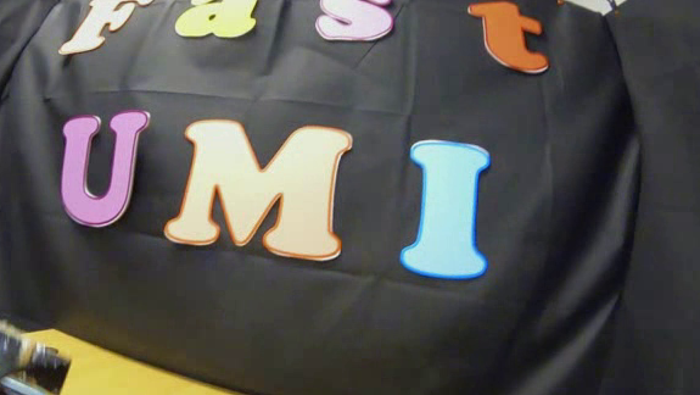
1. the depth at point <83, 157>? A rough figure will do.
~788 mm
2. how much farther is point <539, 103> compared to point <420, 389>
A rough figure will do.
~128 mm
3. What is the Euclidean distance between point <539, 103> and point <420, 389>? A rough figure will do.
~755 mm
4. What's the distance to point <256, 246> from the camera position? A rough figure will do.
~744 mm
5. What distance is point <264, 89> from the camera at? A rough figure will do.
~843 mm
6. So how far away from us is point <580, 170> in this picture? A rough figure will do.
~762 mm
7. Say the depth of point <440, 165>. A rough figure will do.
~779 mm
